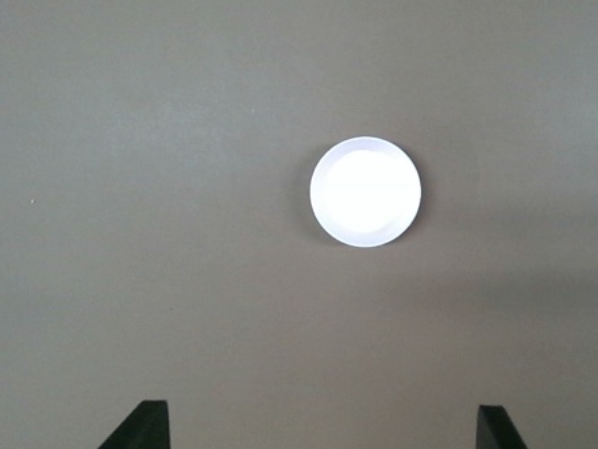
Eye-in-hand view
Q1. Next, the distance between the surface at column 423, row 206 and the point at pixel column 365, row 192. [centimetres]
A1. 7.0

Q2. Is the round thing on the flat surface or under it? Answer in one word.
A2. On

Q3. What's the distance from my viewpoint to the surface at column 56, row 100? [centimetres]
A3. 63.9

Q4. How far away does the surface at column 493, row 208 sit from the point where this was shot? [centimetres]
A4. 58.6

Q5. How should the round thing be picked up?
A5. Gently, by its opposite edges.

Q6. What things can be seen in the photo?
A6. A white round object, a plain grey-brown surface and two dark gripper tips.

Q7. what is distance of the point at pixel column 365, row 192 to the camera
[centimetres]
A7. 59.9

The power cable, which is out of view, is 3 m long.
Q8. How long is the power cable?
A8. 3 m

